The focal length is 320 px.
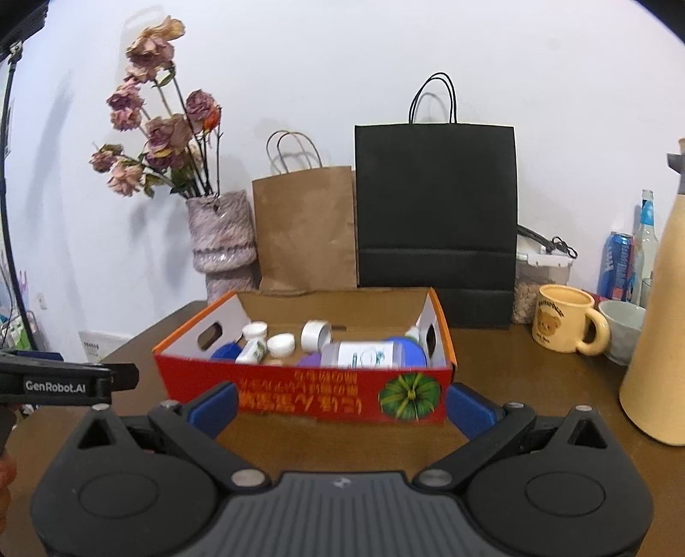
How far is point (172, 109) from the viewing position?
58.4 cm

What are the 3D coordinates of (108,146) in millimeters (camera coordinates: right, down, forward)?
(-525, -365, 495)

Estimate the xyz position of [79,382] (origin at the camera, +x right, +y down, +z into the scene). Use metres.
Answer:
(-0.139, 0.038, 0.122)

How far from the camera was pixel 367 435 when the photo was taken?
11.66 inches

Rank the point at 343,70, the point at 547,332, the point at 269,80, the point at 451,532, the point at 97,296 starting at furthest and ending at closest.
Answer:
the point at 97,296
the point at 269,80
the point at 343,70
the point at 547,332
the point at 451,532

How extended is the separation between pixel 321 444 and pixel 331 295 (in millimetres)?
269

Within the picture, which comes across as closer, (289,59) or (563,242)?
(563,242)

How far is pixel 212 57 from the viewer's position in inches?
20.47

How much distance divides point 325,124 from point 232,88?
0.243 meters

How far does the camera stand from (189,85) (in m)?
0.557

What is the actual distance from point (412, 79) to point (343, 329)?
48.6 centimetres

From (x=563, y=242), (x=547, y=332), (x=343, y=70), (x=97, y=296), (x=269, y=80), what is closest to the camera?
(x=547, y=332)

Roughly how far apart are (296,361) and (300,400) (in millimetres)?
137

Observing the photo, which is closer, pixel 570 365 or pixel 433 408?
pixel 433 408

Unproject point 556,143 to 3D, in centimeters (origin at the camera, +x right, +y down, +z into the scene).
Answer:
(41.1, -32.2, 45.0)

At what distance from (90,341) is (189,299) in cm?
66.6

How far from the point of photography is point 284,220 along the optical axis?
1.894ft

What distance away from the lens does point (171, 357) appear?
318 mm

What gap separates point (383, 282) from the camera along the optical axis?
518 millimetres

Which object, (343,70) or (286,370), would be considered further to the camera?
(343,70)

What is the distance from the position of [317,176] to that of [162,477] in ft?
1.830

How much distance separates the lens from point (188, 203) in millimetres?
538

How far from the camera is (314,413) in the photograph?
31.5 cm
